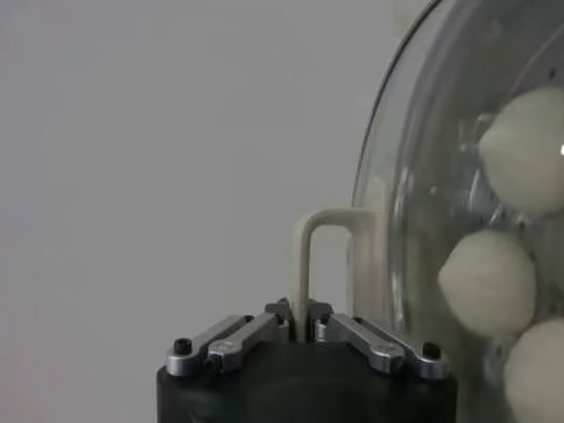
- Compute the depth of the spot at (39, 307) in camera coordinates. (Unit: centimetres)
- approximately 49.6 centimetres
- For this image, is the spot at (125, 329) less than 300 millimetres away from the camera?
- no
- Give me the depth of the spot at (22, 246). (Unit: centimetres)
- approximately 50.0 centimetres
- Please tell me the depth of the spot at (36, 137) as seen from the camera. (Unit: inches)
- approximately 20.3 inches
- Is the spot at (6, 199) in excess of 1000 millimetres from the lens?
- no
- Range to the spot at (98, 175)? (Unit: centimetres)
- approximately 51.4 centimetres
